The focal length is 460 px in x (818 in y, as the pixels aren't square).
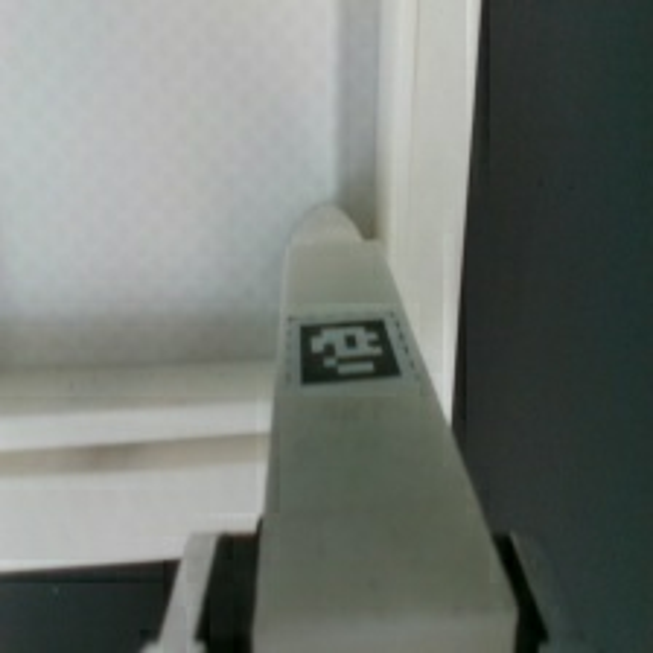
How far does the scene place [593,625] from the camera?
23.7 cm

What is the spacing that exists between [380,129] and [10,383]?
149 millimetres

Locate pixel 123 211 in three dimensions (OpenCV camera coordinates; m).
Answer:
(-0.078, -0.023, 0.174)

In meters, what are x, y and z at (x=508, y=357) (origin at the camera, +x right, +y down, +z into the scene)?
(0.079, 0.009, 0.206)

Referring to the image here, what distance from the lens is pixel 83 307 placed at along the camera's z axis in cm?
17.9

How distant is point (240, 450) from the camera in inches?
6.67

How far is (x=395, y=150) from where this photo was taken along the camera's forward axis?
0.520 feet

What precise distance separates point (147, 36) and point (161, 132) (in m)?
0.02

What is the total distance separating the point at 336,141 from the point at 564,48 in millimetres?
94

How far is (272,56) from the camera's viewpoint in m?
0.17

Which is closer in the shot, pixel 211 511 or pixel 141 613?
pixel 211 511

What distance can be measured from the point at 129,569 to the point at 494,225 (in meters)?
0.18

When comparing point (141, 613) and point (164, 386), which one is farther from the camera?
point (141, 613)

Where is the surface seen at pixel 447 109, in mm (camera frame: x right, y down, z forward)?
(40, -41, 158)

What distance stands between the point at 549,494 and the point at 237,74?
0.18 metres

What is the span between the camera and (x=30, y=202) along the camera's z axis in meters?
0.17

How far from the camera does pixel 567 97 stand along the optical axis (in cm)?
19.0

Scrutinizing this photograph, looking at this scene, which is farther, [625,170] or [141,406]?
[625,170]

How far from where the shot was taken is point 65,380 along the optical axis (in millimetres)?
175

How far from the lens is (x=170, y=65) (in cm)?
16.8

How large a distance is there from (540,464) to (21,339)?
0.22m
